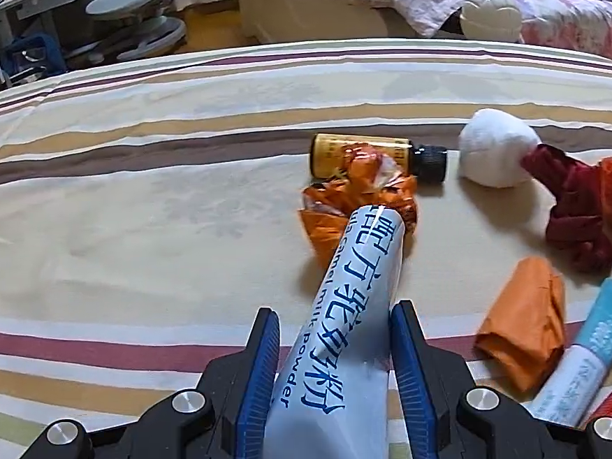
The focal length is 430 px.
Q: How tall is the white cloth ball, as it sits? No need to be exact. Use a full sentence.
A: The white cloth ball rises 38 mm from the tabletop.
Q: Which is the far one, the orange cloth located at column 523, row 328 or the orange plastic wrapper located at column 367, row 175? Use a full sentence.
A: Given the orange cloth located at column 523, row 328 and the orange plastic wrapper located at column 367, row 175, the farther one from the lens is the orange plastic wrapper.
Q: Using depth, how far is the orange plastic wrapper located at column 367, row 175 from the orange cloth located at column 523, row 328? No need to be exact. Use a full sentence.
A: distance from the orange plastic wrapper located at column 367, row 175 to the orange cloth located at column 523, row 328 is roughly 85 mm
